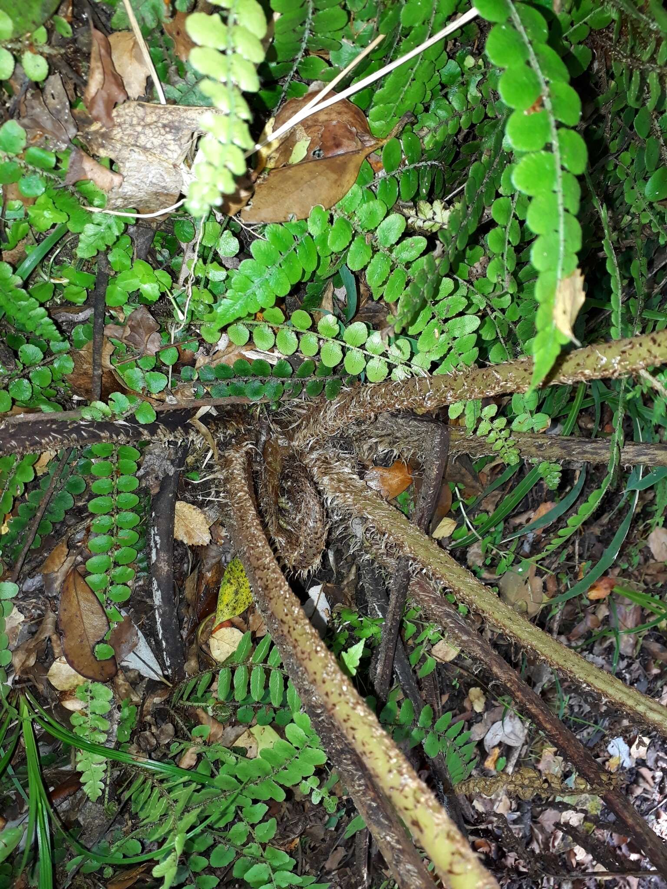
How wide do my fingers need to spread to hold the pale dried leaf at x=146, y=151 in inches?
2.2 inches.
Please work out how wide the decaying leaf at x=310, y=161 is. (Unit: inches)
2.0 inches.
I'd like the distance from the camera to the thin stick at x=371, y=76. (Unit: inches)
13.0 inches.
